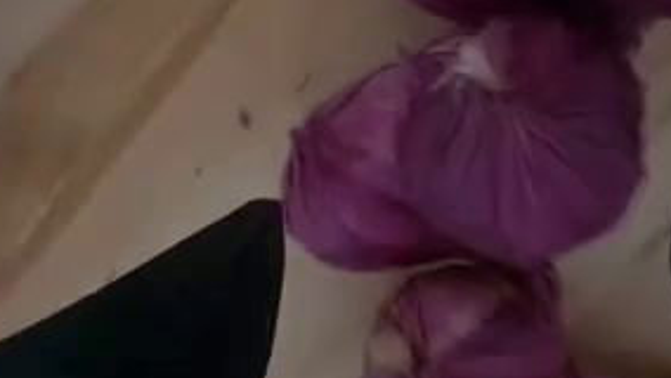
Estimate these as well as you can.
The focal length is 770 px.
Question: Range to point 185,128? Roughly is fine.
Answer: 21 centimetres

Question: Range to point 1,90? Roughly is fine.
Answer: 21 centimetres

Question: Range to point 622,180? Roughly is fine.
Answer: 13 centimetres

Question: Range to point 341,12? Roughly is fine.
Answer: 20 centimetres

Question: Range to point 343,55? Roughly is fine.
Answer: 20 centimetres

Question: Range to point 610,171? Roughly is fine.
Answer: 13 centimetres

